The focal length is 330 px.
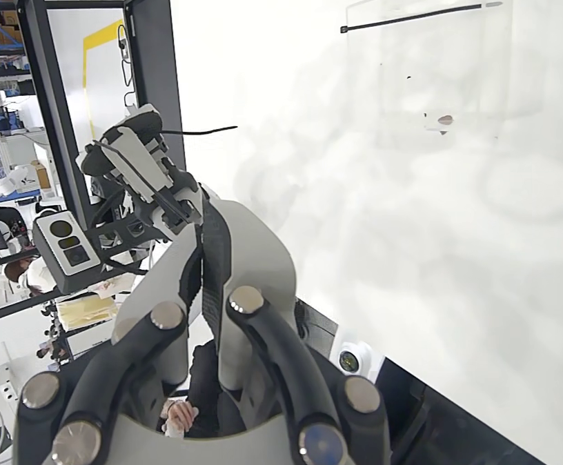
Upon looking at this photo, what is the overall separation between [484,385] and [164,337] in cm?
32.9

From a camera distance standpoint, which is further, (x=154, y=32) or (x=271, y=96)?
(x=154, y=32)

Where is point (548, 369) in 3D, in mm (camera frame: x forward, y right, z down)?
(278, 192, 100)

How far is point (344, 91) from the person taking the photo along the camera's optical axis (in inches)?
12.54

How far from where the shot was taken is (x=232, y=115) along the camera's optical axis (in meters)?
0.451

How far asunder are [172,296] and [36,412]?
39mm

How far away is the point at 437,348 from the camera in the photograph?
1.129ft

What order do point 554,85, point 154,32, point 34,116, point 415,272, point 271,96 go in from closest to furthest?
point 554,85 < point 415,272 < point 271,96 < point 154,32 < point 34,116

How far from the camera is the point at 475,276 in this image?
29.4cm

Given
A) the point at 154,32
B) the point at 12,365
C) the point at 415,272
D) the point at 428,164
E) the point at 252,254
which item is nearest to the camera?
the point at 252,254

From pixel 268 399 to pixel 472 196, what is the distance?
0.250 m

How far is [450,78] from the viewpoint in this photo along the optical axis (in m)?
0.253

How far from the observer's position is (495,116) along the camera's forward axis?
243mm

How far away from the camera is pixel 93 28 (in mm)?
2043

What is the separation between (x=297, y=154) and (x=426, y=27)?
7.04 inches

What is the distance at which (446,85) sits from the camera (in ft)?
0.843

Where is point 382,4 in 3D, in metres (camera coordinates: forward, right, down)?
(0.264, 0.081, -0.179)

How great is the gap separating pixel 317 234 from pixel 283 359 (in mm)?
336

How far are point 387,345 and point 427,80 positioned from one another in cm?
26.5

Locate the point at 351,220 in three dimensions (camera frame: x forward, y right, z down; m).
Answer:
(0.366, 0.067, -0.009)

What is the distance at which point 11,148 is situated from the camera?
2579 millimetres

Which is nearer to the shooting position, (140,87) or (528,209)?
(528,209)

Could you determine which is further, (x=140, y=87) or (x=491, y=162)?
(x=140, y=87)
